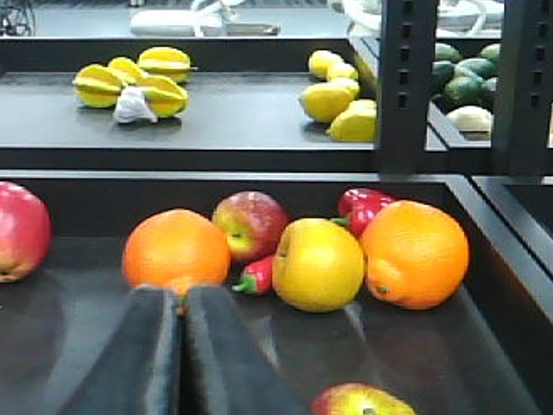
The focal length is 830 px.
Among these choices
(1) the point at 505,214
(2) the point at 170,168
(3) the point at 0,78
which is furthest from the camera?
(3) the point at 0,78

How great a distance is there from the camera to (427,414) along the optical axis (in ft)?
2.084

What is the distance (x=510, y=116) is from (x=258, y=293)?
34.6cm

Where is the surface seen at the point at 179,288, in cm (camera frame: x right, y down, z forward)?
(-8.3, 6.9, 71.2)

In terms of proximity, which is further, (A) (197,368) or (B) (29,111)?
(B) (29,111)

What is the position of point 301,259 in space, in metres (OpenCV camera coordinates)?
(0.021, 0.045, 0.731)

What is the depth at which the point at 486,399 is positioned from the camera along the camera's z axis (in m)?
0.658

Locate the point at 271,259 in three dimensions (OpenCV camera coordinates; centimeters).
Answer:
(-0.6, 5.0, 80.2)

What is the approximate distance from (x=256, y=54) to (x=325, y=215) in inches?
33.10

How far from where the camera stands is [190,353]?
3.91 inches

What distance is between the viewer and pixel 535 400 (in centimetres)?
65.5

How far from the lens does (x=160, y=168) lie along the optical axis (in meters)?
0.993

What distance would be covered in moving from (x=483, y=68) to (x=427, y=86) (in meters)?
0.644

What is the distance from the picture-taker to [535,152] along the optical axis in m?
0.930

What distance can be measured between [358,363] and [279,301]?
11.8 centimetres

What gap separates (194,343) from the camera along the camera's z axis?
0.099m

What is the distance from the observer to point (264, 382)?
0.302ft

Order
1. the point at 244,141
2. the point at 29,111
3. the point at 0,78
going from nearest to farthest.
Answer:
1. the point at 244,141
2. the point at 29,111
3. the point at 0,78

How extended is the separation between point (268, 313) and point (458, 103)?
750 mm

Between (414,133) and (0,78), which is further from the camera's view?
(0,78)

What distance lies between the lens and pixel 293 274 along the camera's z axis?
28.93 inches

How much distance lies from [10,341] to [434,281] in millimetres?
367

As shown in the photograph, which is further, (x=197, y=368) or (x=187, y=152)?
(x=187, y=152)
